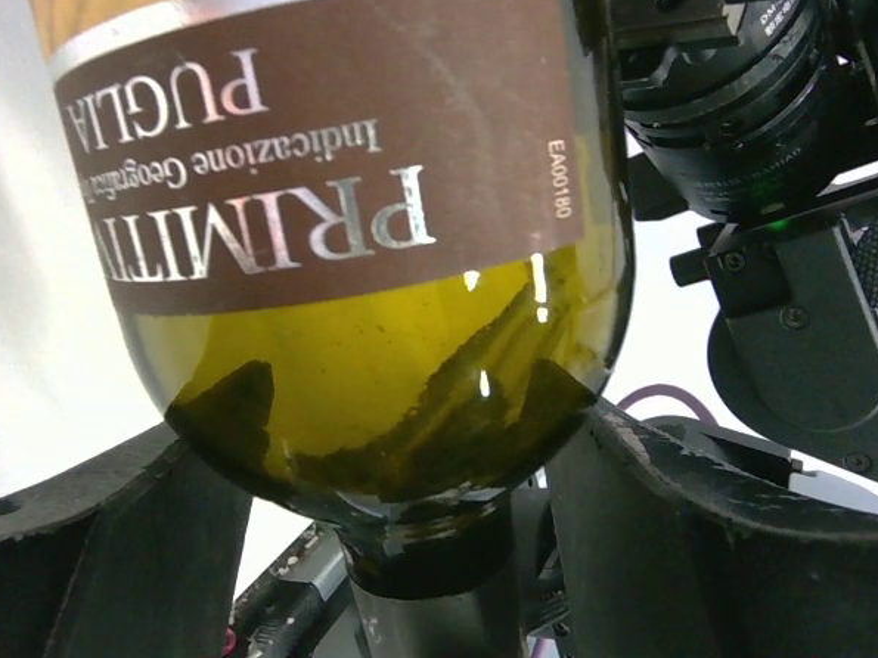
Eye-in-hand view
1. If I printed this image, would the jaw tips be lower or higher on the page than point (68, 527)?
Higher
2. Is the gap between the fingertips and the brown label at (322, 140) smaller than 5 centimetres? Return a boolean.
False
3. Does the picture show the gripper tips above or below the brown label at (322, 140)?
Below
